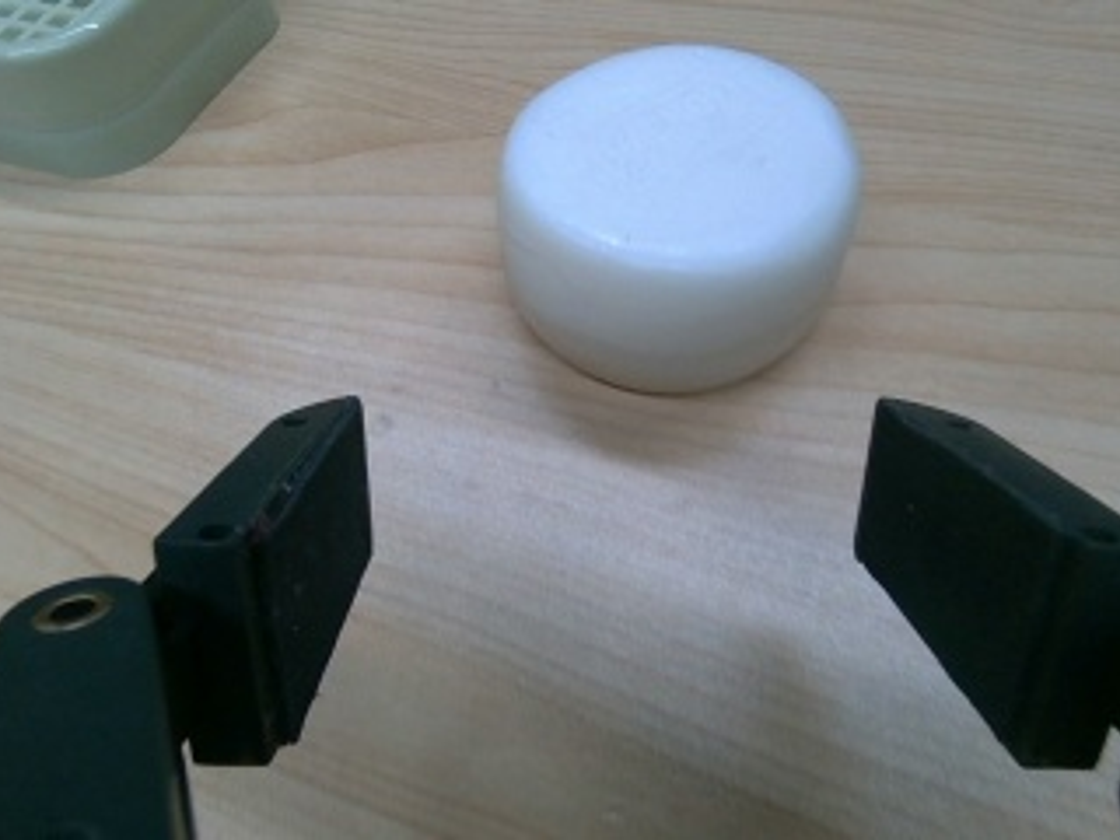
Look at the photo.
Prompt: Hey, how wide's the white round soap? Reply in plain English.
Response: Around 59 millimetres, I'd say.

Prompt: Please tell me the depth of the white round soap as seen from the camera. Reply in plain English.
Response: Estimated at 122 millimetres.

